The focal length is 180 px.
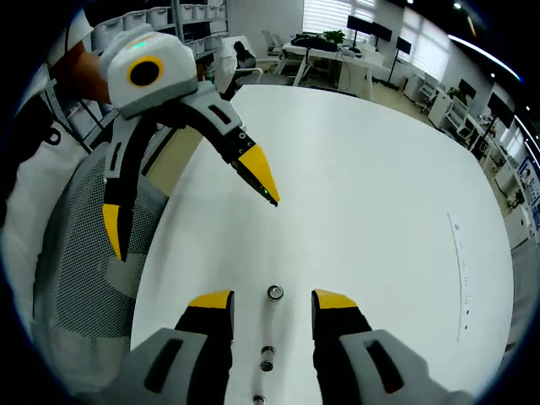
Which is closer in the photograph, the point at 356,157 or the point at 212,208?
the point at 212,208

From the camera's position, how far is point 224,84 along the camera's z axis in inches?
52.17

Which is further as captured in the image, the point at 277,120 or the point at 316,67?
the point at 316,67

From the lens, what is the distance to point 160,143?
4.664 feet

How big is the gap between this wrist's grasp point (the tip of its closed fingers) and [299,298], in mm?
92

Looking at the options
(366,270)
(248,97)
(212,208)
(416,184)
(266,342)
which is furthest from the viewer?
(248,97)

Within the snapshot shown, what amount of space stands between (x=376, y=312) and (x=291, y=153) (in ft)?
0.994

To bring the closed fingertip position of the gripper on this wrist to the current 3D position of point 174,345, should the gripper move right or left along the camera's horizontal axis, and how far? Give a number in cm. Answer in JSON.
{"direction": "left", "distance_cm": 4.1}

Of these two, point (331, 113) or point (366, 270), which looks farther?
point (331, 113)

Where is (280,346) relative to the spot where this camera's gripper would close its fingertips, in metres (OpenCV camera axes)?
(0.004, 0.102, 0.041)

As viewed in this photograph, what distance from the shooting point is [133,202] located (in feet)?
0.414

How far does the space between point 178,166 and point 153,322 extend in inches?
57.14

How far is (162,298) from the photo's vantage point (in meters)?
0.189

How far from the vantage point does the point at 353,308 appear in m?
0.077

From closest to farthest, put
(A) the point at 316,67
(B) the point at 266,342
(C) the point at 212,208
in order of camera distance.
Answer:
(B) the point at 266,342, (C) the point at 212,208, (A) the point at 316,67

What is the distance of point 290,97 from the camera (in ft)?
1.525

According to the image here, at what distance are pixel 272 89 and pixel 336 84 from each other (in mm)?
2420

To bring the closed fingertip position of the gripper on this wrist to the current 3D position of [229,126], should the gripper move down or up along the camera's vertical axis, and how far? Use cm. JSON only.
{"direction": "up", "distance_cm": 13.0}

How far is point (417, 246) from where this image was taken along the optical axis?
0.743 feet

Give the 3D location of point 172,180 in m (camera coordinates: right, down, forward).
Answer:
(-0.821, -0.230, 1.272)

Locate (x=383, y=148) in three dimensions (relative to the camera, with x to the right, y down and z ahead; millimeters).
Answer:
(264, -145, 351)

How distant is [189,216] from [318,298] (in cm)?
23.0

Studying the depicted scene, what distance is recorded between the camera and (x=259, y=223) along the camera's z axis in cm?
25.2

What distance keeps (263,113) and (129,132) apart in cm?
36.2

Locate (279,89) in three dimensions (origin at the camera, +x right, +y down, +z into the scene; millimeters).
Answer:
(21, -405, 502)

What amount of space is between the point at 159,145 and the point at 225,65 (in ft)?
3.241

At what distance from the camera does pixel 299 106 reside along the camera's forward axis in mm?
431
